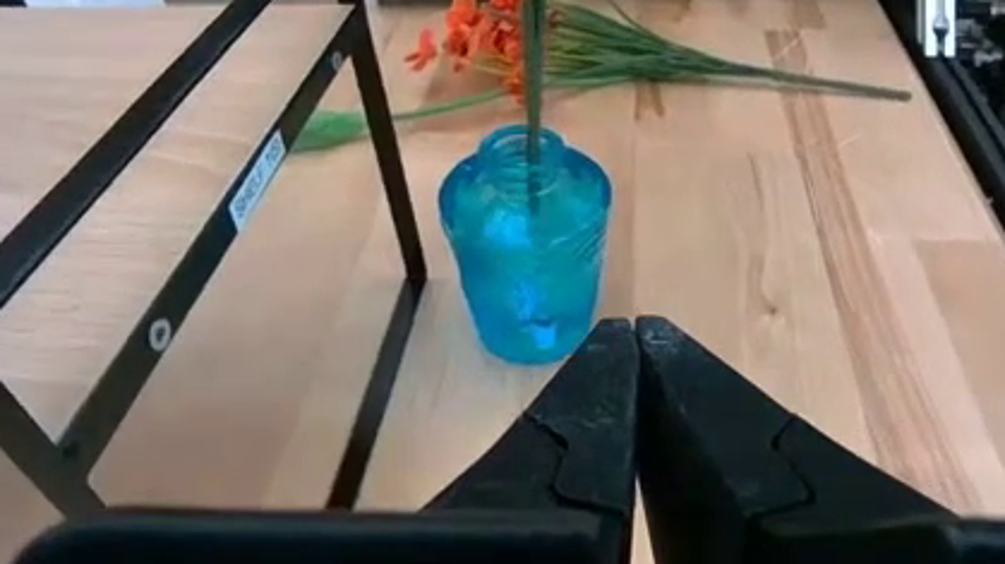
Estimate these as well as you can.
gripper aperture needed for the blue vase at 521,212?
Options: 4.7 centimeters | 6.6 centimeters
6.6 centimeters
